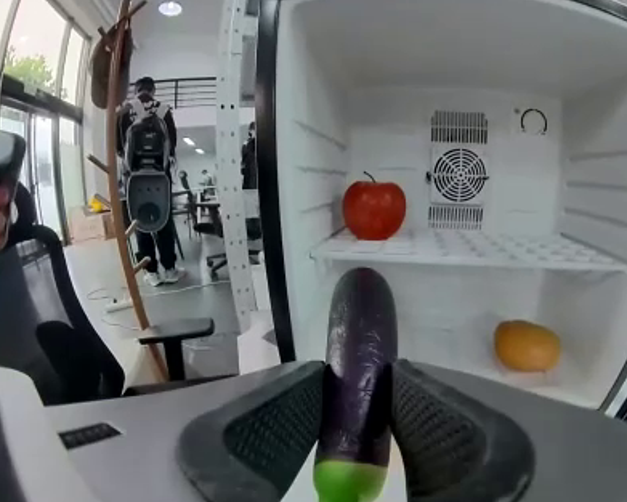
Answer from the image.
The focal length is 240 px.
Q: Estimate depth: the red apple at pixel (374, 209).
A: Depth: 26.7 cm.
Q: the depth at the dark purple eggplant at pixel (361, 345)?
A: Its depth is about 10.8 cm.
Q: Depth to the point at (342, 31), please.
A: About 18.5 cm.
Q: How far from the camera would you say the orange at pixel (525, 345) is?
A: About 22.3 cm from the camera.
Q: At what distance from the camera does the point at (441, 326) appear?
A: Estimated at 37.3 cm.
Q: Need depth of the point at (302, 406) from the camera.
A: 9.2 cm, roughly.
